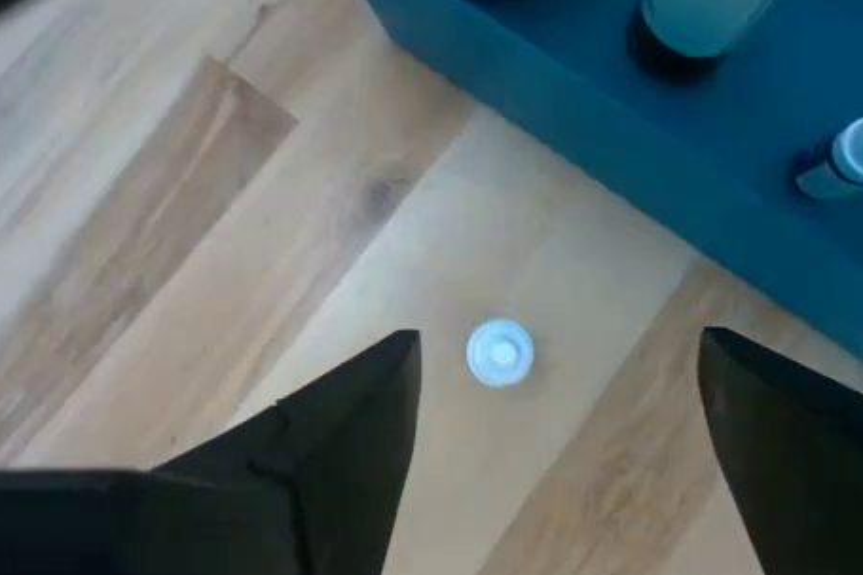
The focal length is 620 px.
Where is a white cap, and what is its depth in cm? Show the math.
Pixel: (497, 344)
Endpoints: (500, 319), (500, 388)
Size in the image = 388 - 319 = 69 px
Actual size ≈ 1.8 cm
Depth = focal length × actual size / size in the image = 620 × 1.8 / 69 = 16.2 cm
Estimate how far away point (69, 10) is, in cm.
20.7
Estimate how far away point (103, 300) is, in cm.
19.4
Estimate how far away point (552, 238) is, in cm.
20.4
